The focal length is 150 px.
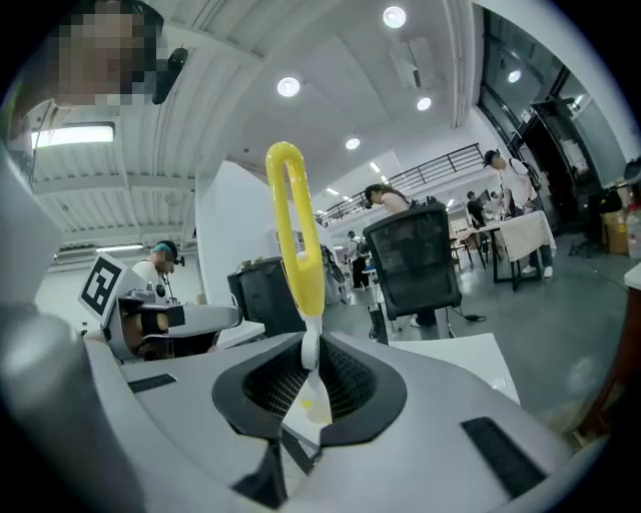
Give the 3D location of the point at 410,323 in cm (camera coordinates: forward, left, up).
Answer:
(137.2, -95.2, -68.2)

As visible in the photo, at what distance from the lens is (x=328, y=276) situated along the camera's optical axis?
309.9 centimetres

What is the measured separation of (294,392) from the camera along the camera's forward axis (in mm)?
83

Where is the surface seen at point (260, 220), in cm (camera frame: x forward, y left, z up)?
(292.7, 117.7, 75.1)

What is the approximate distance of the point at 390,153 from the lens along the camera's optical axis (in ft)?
16.442

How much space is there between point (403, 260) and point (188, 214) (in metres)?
3.398

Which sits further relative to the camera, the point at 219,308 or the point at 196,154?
the point at 196,154

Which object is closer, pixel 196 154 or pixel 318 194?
pixel 196 154

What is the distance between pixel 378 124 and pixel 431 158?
228.6cm

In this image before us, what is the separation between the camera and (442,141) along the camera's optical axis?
3.764 meters

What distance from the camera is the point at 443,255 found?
738mm

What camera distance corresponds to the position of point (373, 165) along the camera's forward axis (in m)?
5.500

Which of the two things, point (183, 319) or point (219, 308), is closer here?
point (183, 319)

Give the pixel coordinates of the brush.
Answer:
[291,230]

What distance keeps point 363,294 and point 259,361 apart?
11.515ft

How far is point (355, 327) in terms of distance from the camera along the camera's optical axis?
6.096ft

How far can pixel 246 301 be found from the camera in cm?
161.5

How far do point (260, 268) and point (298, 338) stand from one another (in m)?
1.507
